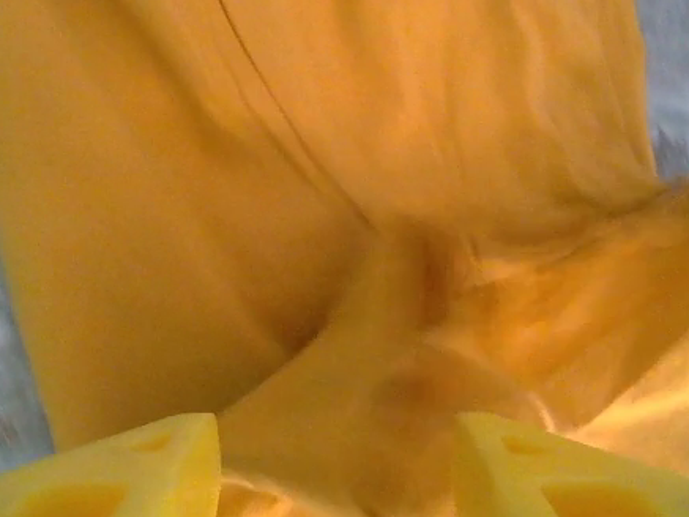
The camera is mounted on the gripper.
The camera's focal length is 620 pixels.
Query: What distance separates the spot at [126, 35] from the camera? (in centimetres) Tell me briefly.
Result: Maybe 16.6 cm.
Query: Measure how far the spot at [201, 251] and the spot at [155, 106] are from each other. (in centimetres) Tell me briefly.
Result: Straight line: 4.4 cm.
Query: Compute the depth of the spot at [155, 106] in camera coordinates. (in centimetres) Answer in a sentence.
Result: The camera is 17.2 cm from the spot at [155, 106].
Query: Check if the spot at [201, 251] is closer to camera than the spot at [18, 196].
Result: No
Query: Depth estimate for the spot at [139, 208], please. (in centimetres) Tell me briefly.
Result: 16.9 cm.
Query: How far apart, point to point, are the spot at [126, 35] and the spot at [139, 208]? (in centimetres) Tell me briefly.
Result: Close to 4.9 cm.
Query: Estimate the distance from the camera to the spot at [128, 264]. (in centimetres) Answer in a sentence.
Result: I'd estimate 16.8 cm.
